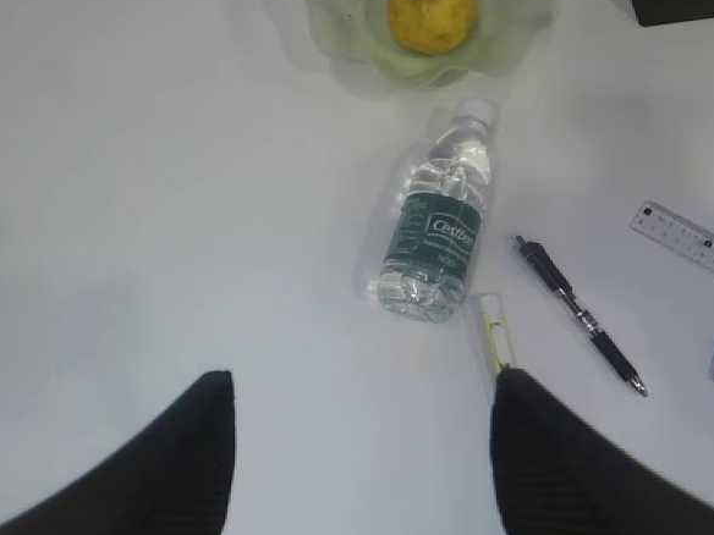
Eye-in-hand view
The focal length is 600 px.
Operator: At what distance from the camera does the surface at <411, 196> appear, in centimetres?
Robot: 45 centimetres
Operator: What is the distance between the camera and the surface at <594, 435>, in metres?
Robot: 0.09 metres
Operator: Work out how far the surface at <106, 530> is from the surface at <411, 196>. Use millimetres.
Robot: 398 millimetres
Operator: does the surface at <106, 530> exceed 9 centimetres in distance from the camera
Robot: no
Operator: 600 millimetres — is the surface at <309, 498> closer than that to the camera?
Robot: yes
